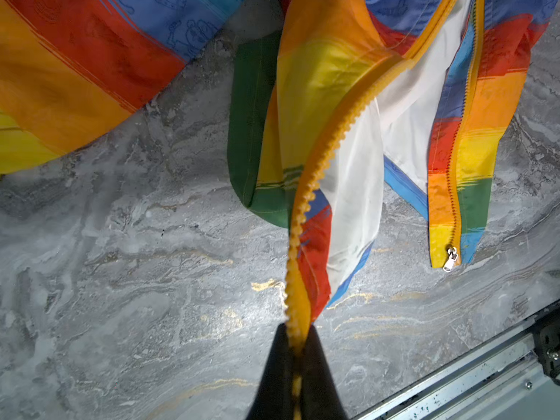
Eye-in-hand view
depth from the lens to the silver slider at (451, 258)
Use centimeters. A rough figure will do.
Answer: Somewhere near 28 cm.
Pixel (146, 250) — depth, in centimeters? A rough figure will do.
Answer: I'd estimate 23 cm.
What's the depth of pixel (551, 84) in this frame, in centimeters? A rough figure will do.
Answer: Roughly 30 cm from the viewpoint.
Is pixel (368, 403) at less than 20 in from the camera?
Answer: yes
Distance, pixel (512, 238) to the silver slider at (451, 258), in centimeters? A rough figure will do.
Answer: Straight line: 10 cm.
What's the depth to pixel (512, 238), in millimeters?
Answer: The camera is 303 mm from pixel (512, 238).
